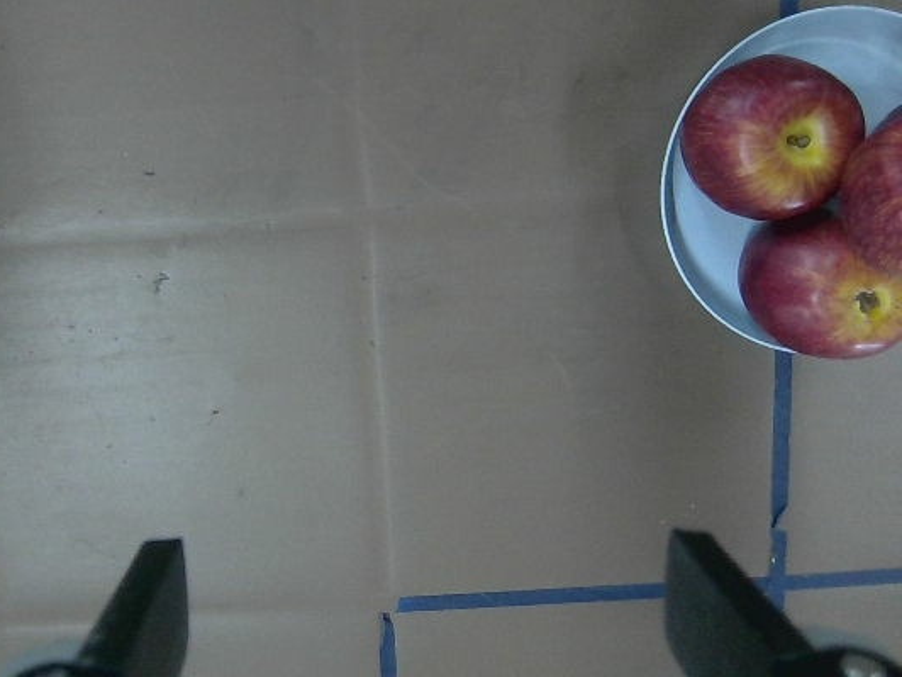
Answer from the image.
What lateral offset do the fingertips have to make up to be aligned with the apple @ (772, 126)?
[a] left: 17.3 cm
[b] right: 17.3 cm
b
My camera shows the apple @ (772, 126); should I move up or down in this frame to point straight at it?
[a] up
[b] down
a
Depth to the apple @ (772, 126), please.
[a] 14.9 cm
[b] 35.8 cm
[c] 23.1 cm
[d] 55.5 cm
b
